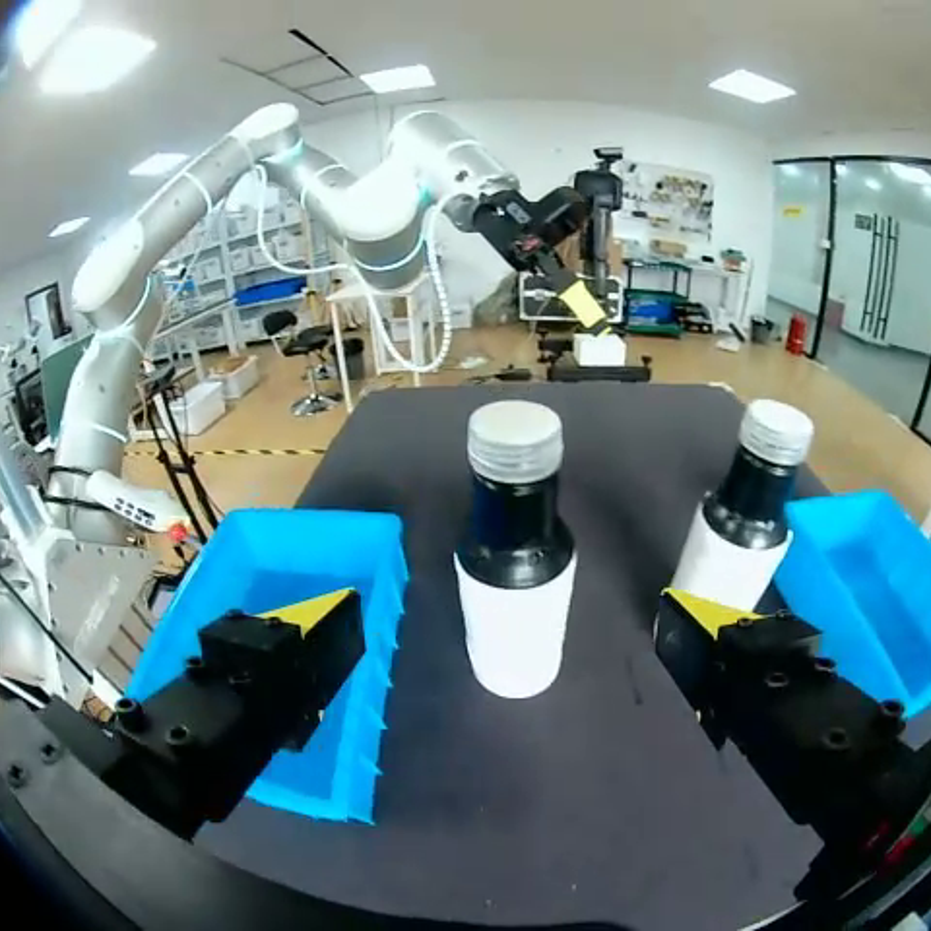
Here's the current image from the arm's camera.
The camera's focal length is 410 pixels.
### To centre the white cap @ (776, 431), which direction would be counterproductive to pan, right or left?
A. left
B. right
A.

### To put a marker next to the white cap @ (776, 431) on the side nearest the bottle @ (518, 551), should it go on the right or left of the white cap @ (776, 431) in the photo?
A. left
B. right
A.

